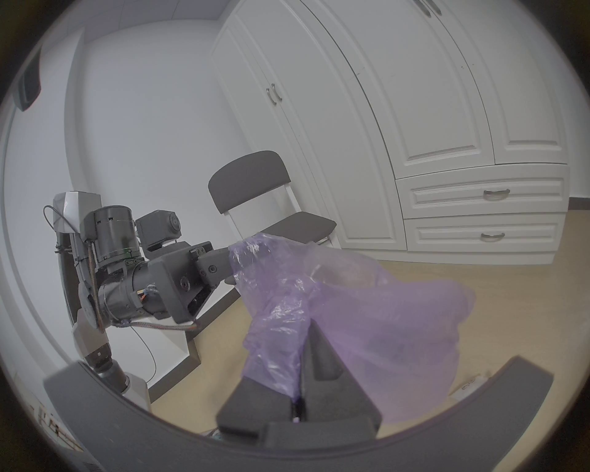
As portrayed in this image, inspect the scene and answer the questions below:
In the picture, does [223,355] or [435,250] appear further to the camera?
[223,355]

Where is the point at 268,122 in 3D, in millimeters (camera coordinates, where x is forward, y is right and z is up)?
(789, -153, 656)

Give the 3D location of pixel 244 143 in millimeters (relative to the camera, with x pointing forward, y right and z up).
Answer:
(1047, -372, 687)

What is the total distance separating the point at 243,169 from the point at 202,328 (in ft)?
3.511

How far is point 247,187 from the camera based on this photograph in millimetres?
723

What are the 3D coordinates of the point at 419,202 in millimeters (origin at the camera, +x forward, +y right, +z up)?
(545, 510, 138)

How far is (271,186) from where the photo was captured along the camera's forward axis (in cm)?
74.8

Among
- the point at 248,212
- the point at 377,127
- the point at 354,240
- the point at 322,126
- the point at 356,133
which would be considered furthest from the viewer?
the point at 248,212

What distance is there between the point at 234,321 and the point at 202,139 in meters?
1.236

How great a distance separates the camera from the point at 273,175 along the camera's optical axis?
73.5cm

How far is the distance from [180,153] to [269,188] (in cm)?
68.7

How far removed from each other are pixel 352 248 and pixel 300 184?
49.4 cm

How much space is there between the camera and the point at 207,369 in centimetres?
62.5

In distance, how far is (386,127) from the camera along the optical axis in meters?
0.474

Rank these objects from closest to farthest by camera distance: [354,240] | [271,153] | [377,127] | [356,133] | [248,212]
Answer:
[377,127] < [356,133] < [271,153] < [354,240] < [248,212]

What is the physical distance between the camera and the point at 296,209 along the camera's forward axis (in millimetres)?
811

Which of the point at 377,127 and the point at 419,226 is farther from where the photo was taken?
the point at 419,226

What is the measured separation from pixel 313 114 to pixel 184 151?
0.836m

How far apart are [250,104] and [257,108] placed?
59 millimetres

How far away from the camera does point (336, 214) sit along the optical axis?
874 millimetres

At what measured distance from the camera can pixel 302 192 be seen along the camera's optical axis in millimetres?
943

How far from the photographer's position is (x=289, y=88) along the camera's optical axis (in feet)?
1.947

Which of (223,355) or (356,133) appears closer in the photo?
(356,133)
